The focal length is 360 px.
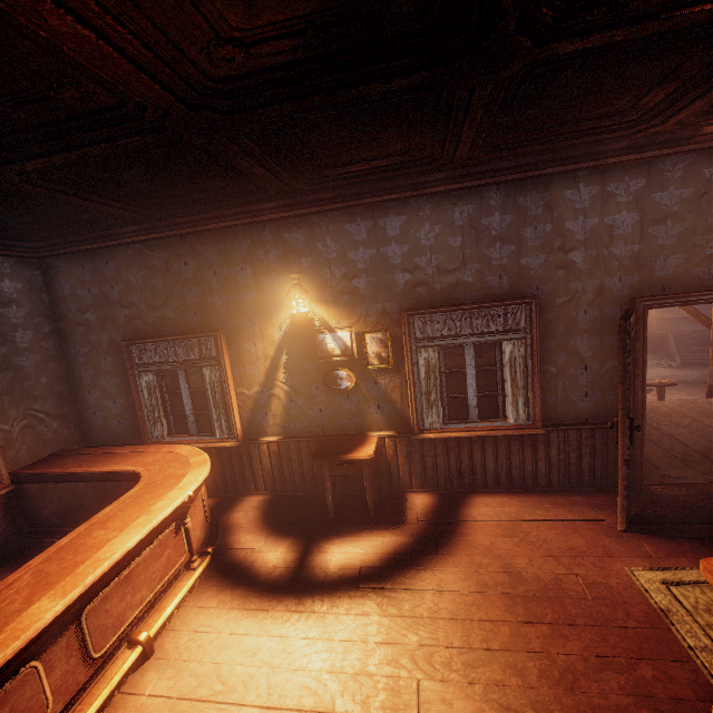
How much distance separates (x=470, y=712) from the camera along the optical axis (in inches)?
89.8

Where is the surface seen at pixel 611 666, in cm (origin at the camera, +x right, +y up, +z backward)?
(175, -213, -245)

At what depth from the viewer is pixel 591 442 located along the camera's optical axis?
434 cm

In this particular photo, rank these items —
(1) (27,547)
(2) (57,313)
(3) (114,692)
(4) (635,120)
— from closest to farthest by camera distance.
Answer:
(3) (114,692), (4) (635,120), (1) (27,547), (2) (57,313)

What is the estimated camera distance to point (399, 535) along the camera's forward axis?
4.02 meters

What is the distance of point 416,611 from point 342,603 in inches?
25.9

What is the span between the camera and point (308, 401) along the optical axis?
16.0ft

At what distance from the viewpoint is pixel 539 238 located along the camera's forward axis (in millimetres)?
4062

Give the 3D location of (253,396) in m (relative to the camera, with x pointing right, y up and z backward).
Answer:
(-1.45, -0.56, -5.01)

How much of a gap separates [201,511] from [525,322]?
4287 millimetres

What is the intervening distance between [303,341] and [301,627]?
3.05 metres

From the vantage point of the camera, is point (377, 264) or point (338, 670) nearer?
point (338, 670)

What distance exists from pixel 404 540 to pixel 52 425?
5205 millimetres

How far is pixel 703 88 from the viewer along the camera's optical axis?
274cm

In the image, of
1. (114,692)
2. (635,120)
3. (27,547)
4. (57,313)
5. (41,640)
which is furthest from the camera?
(57,313)

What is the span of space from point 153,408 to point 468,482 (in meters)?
4.60

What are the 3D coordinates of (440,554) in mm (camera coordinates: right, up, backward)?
(864, -2031, -3662)

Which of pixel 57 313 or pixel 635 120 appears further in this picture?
pixel 57 313

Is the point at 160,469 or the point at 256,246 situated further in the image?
the point at 256,246

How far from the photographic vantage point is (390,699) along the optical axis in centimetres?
241

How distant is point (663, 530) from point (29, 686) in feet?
17.4

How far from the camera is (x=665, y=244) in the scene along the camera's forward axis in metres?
3.87

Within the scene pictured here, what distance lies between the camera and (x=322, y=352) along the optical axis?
15.4 feet
